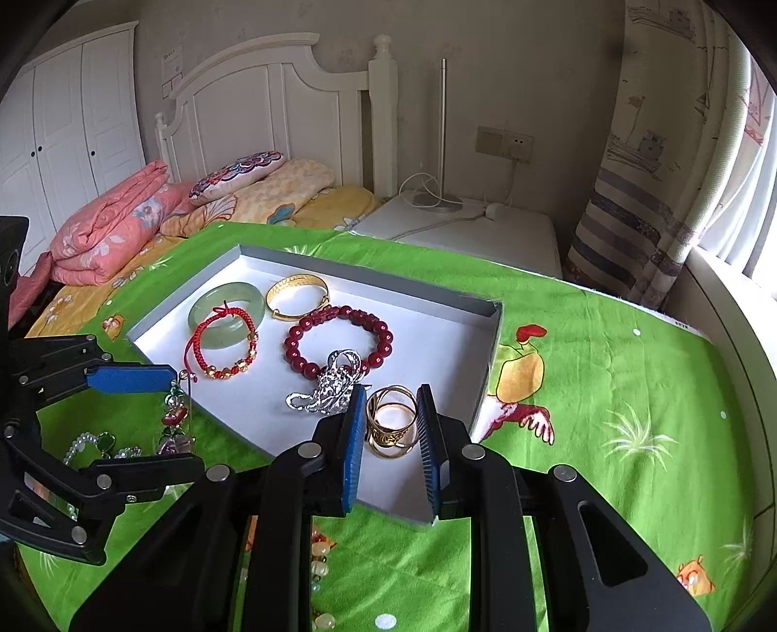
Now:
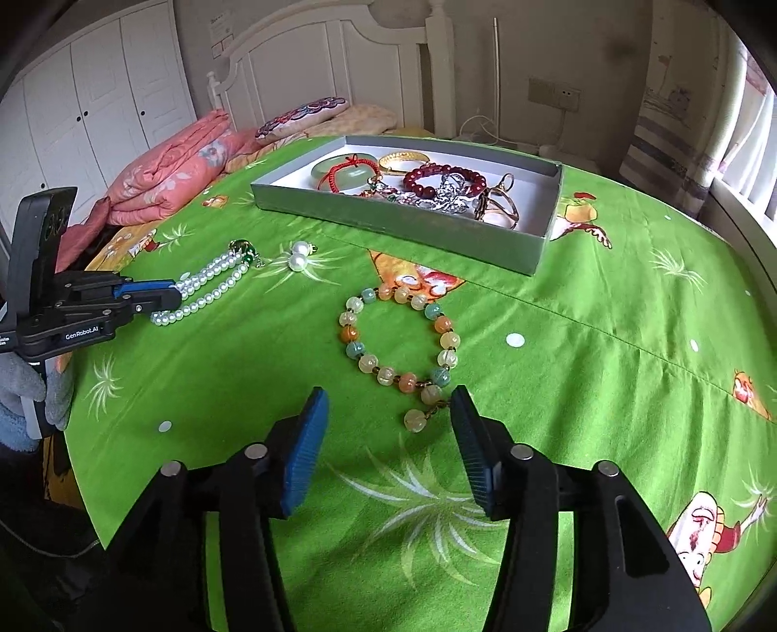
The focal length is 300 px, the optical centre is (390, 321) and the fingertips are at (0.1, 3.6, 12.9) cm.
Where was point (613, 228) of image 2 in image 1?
[562, 397]
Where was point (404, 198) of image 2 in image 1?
[280, 379]
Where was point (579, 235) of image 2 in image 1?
[510, 433]
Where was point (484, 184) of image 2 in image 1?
[389, 346]
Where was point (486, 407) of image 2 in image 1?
out of view
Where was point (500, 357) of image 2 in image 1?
out of view
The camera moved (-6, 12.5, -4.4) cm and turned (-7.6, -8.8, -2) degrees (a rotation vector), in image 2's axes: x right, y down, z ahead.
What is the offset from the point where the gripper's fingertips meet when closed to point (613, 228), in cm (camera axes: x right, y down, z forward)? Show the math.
Match in image 1: (562, 397)
Lens distortion: too large to triangulate
Depth by eye ≈ 21.7 cm
Right of the camera ≈ 21.2 cm
Down from the camera ≈ -8.9 cm
Offset = (right, down, depth) − fingertips = (21.2, -8.9, 21.7) − (0.1, 3.6, 12.9) = (21.1, -12.5, 8.8) cm
Between the fingers? no
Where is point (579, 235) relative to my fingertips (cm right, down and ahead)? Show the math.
Match in image 1: (510, 433)
Lens distortion: too large to triangulate
Depth by eye ≈ 20.9 cm
Right of the camera ≈ 15.9 cm
Down from the camera ≈ -7.3 cm
Offset = (right, down, depth) − fingertips = (15.9, -7.3, 20.9) − (0.1, 3.6, 12.9) = (15.8, -10.9, 8.0) cm
Between the fingers? no
